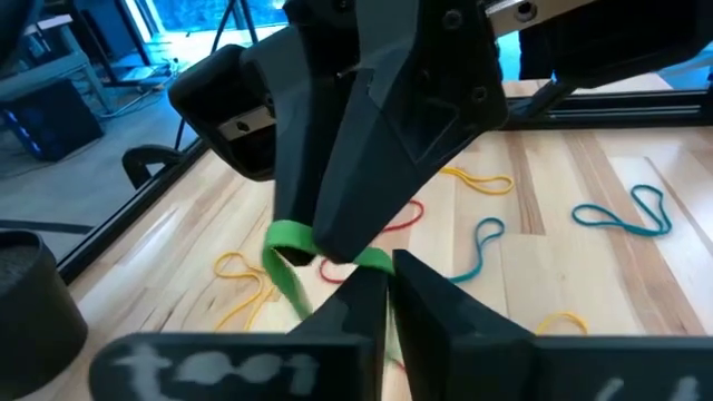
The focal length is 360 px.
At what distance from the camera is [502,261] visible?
0.331 meters

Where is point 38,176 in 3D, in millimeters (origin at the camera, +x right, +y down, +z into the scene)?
(-2075, -177, 2308)

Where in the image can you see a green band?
(292, 240)

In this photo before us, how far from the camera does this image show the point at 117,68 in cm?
350.5

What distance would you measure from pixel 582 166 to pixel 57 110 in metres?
3.156

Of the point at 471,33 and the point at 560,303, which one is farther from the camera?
the point at 560,303

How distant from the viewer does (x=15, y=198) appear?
6.895ft

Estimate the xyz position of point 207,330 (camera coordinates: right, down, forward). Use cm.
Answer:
(-14.0, 11.7, 33.1)

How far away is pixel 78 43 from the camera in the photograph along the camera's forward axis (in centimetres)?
290.1

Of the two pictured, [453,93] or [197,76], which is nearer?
[453,93]

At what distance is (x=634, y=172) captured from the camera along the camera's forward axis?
40.2 cm

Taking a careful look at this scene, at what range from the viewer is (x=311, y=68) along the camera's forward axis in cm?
11.3

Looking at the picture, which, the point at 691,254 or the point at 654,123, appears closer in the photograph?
the point at 691,254

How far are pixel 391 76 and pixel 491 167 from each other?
15.53 inches

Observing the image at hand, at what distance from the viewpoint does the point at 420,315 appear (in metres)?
0.074

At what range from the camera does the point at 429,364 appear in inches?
2.74

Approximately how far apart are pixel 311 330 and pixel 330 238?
0.071 ft

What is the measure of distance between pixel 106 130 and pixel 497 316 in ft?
11.215
